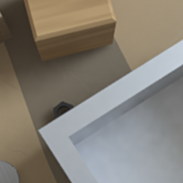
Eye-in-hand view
Q: what is distance of the nut located at (60,106) to the camera
Answer in metres. Digits only.
A: 0.220
Q: For this image, determine the depth of the point at (2,87). Answer in metres. Digits only.
A: 0.226
Q: Please determine how far apart the nut located at (60,106) and the block located at (66,2) are. Answer in metres. Digits only.
A: 0.049
Q: Could you estimate how far the point at (60,59) is from the camera, in metres? Digits only.
A: 0.229
Q: How far from the camera would you say the block located at (66,2) is, in metres? Digits only.
A: 0.198
Q: I'd like the distance from the camera to the point at (158,154). Answer in metres. Digits only.
A: 0.218
